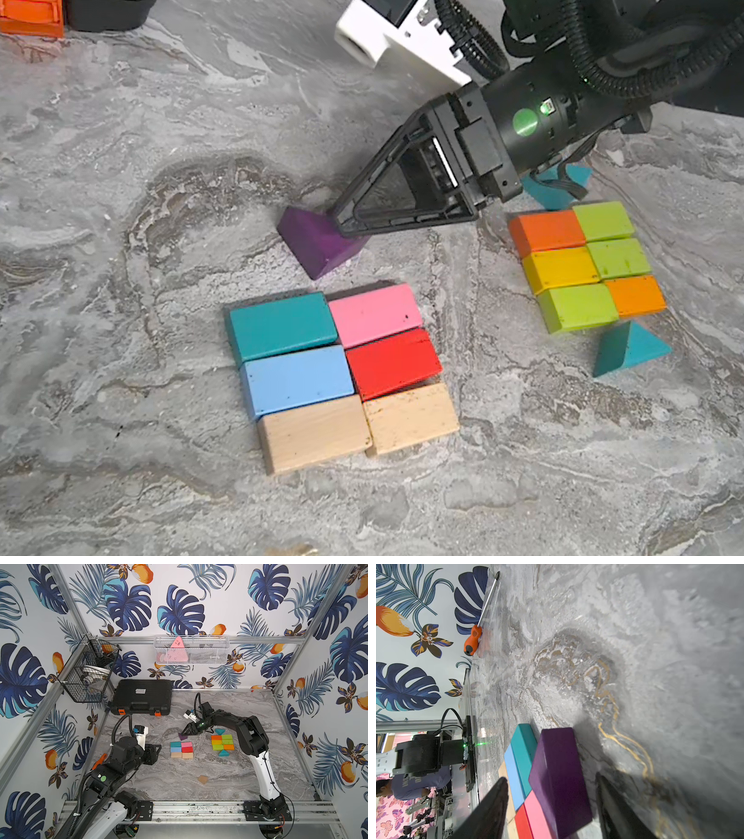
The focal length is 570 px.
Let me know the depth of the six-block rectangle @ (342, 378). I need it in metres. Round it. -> 0.33 m.
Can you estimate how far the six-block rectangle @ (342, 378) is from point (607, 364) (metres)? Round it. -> 0.21 m.
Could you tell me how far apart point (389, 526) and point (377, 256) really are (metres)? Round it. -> 0.16 m.
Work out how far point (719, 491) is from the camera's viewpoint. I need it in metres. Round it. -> 0.43 m.
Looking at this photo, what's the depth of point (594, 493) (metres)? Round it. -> 0.39 m.
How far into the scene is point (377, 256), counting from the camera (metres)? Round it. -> 0.39 m.
